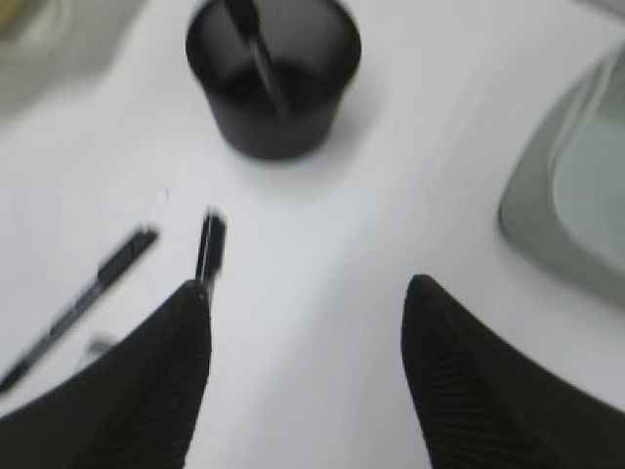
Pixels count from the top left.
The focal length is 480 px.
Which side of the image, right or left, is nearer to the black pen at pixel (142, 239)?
Left.
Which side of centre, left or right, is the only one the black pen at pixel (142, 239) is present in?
Left.
